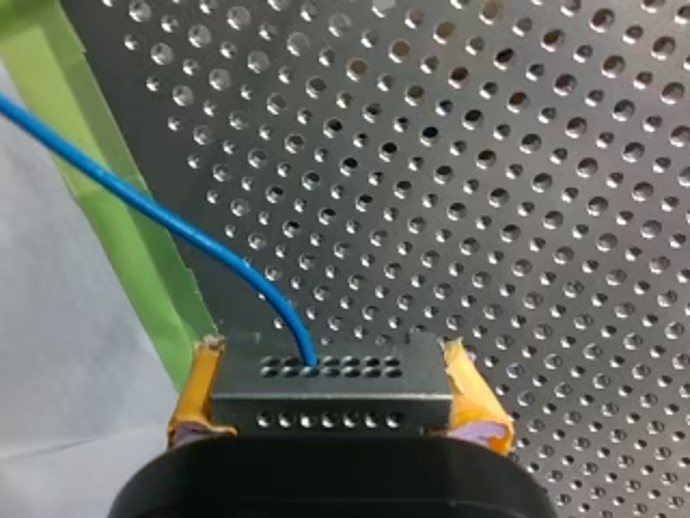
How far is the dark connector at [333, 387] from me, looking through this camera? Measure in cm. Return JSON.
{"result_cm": 10.8}

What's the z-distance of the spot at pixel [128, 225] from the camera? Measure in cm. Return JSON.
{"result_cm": 33.8}

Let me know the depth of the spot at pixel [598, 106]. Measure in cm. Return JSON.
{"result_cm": 29.1}

